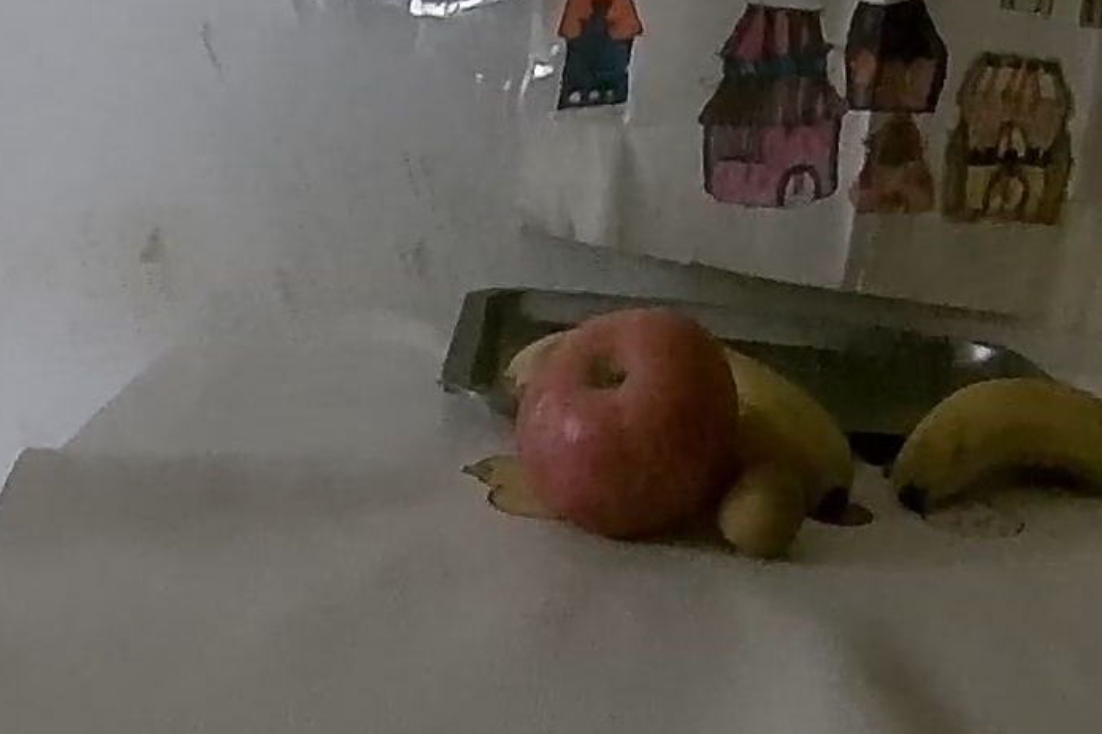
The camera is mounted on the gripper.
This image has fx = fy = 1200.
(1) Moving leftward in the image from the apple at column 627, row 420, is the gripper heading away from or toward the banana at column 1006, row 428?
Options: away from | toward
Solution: away from
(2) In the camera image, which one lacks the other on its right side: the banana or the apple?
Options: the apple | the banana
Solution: the banana
